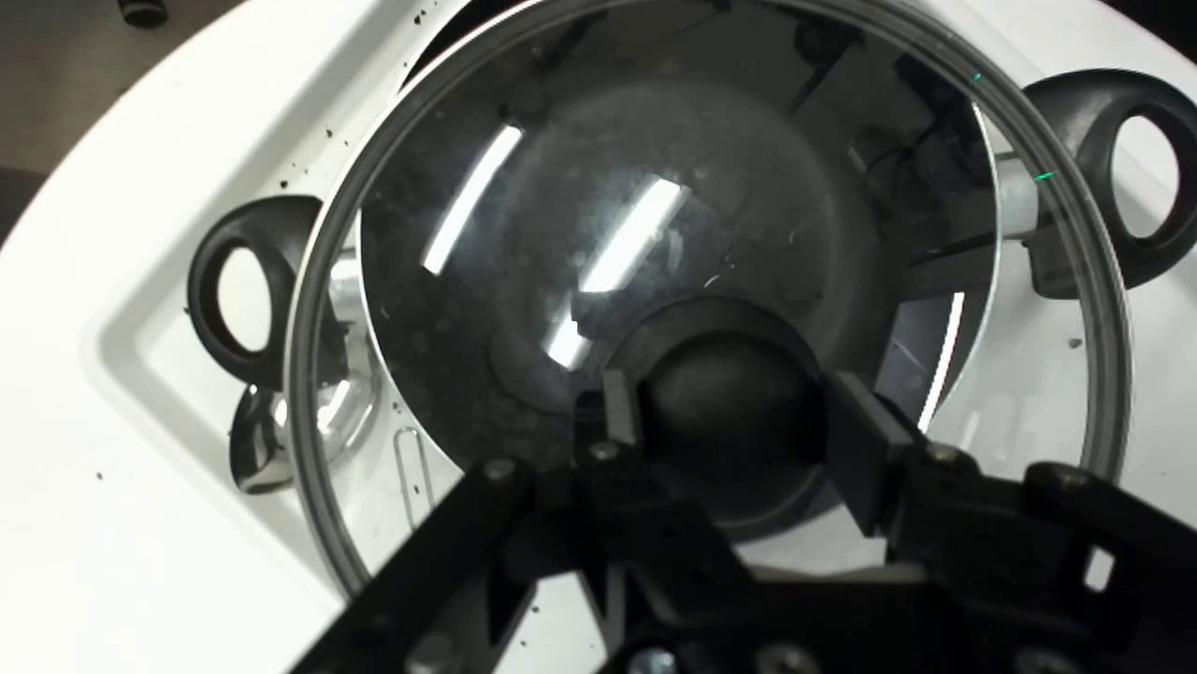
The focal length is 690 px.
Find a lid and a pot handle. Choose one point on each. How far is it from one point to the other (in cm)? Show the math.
Lid: at (750, 185), depth ≈ 24.0 cm
Pot handle: at (264, 227), depth ≈ 28.4 cm
Offset across the image ≈ 19.2 cm
Depth offset = 28.4 − 24.0 = 4.4 cm
Distance = √(offset across the image² + depth offset²) = √(19.2² + 4.4²) = 19.7 cm
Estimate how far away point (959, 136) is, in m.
0.231
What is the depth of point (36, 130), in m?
1.292
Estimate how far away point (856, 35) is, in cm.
22.8
